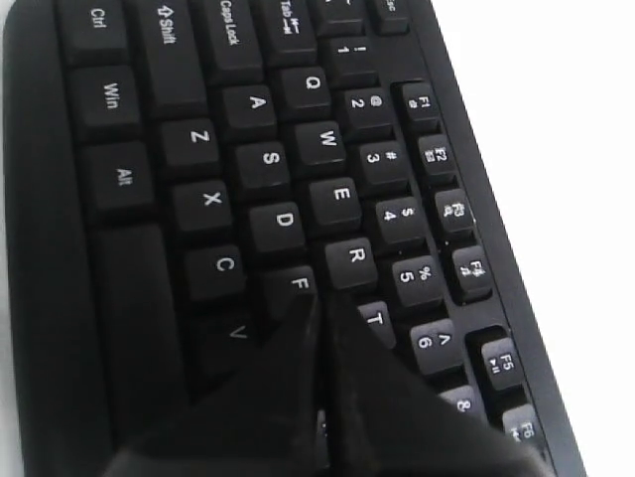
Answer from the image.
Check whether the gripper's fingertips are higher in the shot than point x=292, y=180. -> No
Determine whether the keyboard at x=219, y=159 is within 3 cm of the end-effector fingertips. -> No
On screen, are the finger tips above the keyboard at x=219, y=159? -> No
